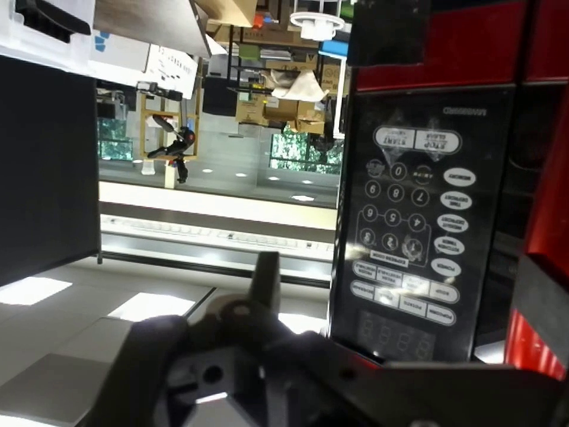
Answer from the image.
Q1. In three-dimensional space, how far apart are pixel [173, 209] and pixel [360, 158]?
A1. 4.68 meters

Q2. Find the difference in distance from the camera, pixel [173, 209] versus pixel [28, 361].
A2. 2.13 meters

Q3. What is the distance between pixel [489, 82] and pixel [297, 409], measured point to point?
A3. 0.19 meters

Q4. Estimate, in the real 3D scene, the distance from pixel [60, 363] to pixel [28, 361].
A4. 0.17 meters

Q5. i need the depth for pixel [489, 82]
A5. 0.21 meters

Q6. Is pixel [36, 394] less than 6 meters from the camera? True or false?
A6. true

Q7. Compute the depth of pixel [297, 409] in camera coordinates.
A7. 0.10 meters

